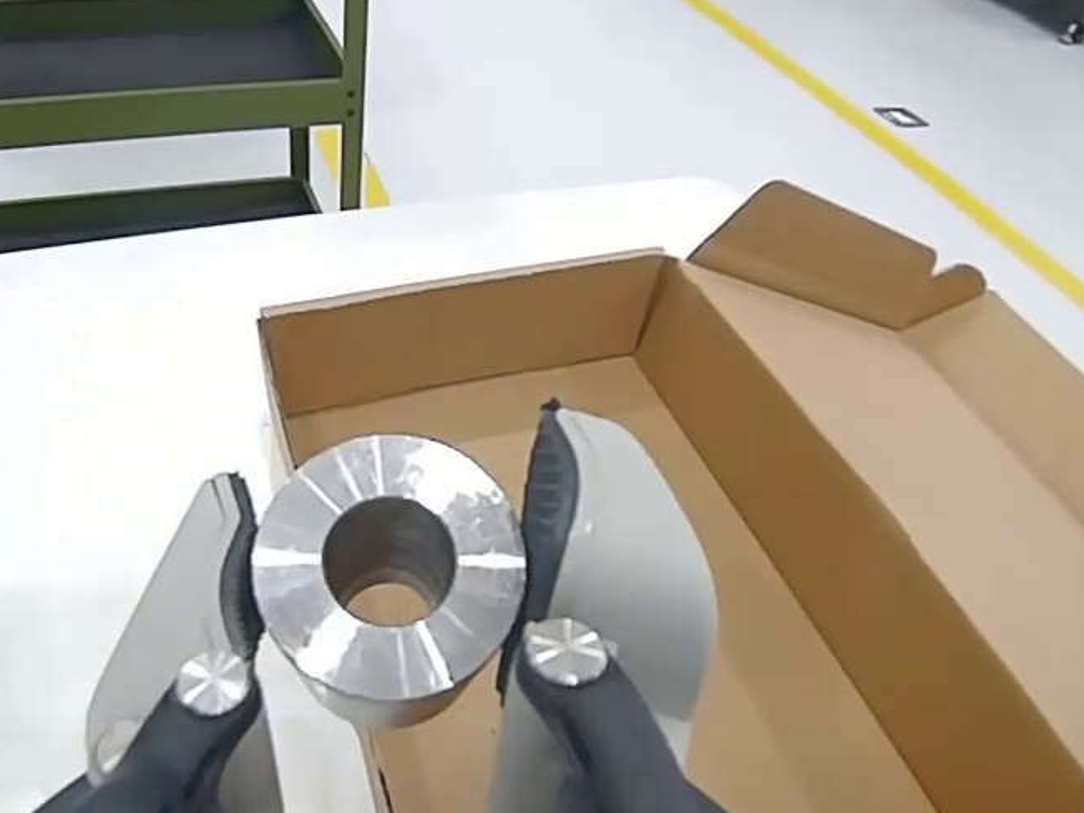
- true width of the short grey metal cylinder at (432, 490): 3.8 centimeters
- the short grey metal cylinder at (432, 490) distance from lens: 11.5 centimeters
